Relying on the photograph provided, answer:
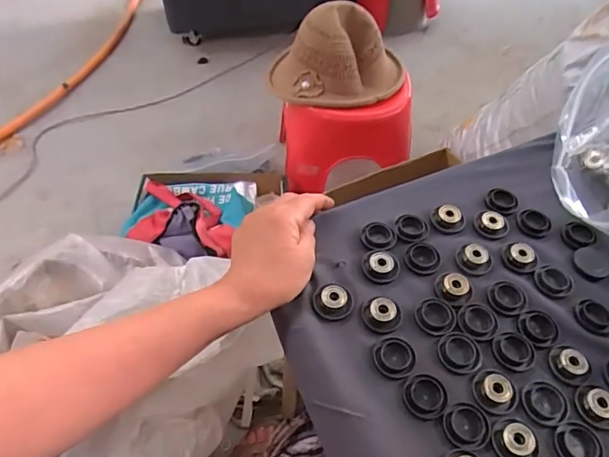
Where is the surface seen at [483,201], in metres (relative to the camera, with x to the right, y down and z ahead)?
(0.187, -0.028, 0.498)

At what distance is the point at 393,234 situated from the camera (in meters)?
0.453

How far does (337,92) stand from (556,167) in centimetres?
59.2

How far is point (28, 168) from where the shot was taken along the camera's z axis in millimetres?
1181

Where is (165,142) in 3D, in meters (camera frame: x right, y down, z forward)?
(-0.380, -0.238, 1.351)

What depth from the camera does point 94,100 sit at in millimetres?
1337

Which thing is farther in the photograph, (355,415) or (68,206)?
(68,206)

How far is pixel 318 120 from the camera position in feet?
3.261

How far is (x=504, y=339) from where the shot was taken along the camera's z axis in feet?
1.275

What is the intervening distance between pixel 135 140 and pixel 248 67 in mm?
430

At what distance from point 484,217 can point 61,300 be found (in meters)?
0.502

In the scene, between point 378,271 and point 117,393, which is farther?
point 378,271

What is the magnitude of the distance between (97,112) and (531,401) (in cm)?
127.0

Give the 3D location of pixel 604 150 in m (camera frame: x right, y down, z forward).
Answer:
(0.332, -0.087, 0.522)

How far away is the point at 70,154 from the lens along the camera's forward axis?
1199 mm

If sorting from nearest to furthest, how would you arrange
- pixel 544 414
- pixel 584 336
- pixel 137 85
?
pixel 544 414 → pixel 584 336 → pixel 137 85

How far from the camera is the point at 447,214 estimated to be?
46.7 cm

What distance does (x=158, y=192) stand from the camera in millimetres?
990

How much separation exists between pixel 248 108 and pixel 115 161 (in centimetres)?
40.1

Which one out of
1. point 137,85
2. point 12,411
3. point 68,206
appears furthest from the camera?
point 137,85

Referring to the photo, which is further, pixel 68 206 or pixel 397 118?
pixel 68 206

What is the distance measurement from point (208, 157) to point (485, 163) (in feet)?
2.277

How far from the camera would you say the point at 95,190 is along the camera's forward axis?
3.731 ft
